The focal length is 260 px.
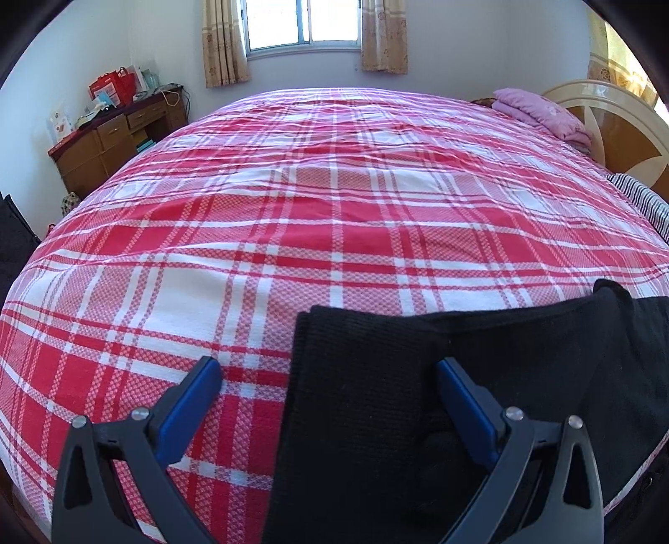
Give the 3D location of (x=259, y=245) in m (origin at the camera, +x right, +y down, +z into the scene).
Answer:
(-0.042, -0.025, 0.156)

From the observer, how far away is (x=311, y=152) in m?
0.286

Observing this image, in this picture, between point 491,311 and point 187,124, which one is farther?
point 187,124

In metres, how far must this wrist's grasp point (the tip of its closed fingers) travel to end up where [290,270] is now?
0.049

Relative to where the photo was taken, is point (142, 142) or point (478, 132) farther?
point (142, 142)

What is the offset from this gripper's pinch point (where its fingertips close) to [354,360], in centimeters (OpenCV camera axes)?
(1.1, -0.7, -3.9)

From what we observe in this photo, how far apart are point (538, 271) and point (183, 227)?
27.7 cm

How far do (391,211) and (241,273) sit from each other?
123 millimetres

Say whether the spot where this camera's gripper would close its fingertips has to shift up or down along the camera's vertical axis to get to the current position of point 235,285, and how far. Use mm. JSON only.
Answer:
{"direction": "up", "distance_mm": 35}

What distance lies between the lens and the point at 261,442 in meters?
0.088

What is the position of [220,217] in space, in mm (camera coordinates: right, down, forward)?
(-84, -53, 184)

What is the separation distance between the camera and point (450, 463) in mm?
75

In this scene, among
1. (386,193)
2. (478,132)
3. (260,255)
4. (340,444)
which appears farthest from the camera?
(478,132)

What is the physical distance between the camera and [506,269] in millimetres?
150

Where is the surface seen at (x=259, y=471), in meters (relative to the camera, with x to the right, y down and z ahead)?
(-0.027, 0.074, 0.079)

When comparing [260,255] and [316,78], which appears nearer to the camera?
[260,255]

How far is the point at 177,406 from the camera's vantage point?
0.069 m

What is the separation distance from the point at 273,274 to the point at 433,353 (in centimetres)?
9.3

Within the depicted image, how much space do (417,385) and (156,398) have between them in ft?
0.375

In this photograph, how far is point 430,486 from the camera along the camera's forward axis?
0.070m

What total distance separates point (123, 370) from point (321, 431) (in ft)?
0.341

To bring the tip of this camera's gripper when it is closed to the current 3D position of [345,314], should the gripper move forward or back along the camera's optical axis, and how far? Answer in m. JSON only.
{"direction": "back", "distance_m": 0.028}

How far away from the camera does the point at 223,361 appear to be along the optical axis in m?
0.107

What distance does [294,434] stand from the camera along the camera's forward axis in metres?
0.074

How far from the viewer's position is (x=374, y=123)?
1.322 feet

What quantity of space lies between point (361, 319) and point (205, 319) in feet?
0.256

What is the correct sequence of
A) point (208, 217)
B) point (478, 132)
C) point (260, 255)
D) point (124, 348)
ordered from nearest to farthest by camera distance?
point (124, 348) < point (260, 255) < point (208, 217) < point (478, 132)
